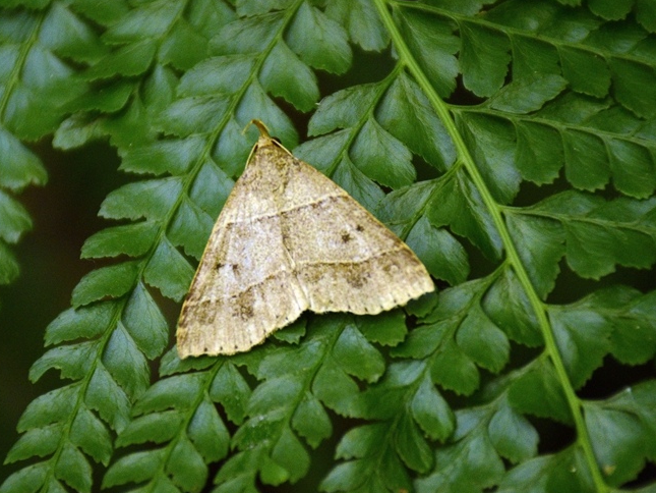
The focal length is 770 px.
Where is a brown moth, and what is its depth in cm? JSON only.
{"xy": [291, 259], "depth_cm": 9.4}
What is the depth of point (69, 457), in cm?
9.3
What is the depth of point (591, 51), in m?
0.091
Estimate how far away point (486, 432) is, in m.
0.090
